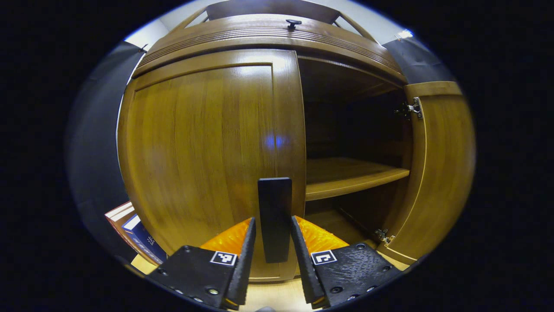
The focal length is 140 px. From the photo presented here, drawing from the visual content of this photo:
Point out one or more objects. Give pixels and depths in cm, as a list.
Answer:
- shelf (350, 175): 21.7 cm

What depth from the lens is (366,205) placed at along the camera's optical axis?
34.2cm

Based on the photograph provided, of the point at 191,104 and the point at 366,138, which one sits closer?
the point at 191,104

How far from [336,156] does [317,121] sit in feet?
0.559

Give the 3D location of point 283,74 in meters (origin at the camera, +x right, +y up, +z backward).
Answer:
(0.009, 0.104, -0.125)

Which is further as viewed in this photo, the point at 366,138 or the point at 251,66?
the point at 366,138

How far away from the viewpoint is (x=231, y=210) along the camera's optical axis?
0.137m

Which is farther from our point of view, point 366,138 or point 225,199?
point 366,138

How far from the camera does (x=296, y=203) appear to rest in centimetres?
14.1

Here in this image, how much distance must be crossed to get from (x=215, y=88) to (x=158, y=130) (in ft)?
0.280

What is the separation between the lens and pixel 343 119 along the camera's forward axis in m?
0.462

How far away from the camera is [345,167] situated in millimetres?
295

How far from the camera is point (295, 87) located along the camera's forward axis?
128 millimetres

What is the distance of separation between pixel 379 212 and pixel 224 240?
39.6 cm

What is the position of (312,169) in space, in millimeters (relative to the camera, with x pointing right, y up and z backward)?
(83, -28, -297)

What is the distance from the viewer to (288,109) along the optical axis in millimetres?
129

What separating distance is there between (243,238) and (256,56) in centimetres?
21.3

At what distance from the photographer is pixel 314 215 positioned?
530 mm
